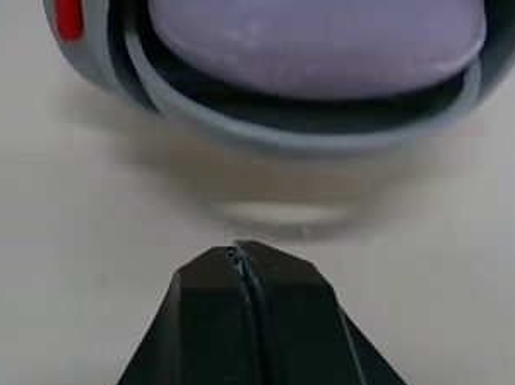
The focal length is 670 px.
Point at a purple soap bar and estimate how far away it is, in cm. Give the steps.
Position in the image: (281, 9)
Opposite edges: (150, 3), (485, 19)
Apparent size = √((485 − 150)² + (19 − 3)²) = 335 px
Actual size ≈ 4.8 cm
Distance = focal length × actual size / apparent size = 670 × 4.8 / 335 = 9.6 cm
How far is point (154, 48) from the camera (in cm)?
9.9
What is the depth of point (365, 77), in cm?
9.1
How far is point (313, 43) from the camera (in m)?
0.09
